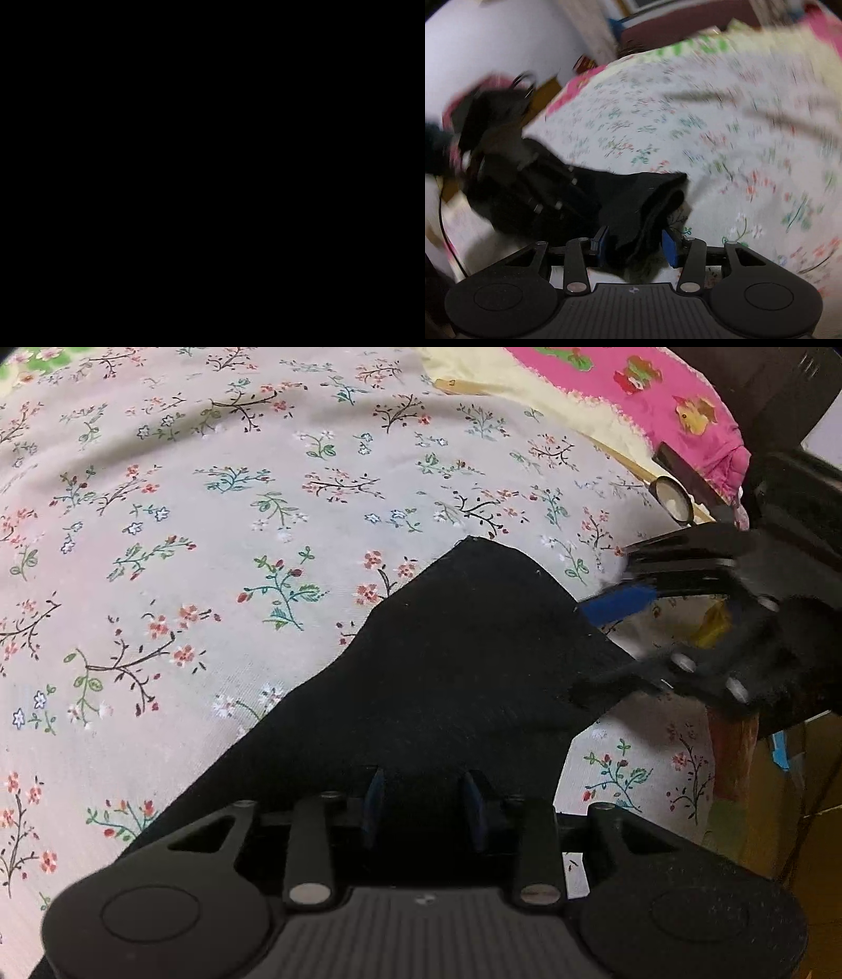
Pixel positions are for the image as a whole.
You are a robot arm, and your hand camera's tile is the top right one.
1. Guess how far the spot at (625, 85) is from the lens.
Roughly 630 millimetres from the viewpoint.
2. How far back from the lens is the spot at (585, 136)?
474 millimetres.
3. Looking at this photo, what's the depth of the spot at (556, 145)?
I'd say 529 millimetres.
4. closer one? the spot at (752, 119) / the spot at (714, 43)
The spot at (752, 119) is closer.
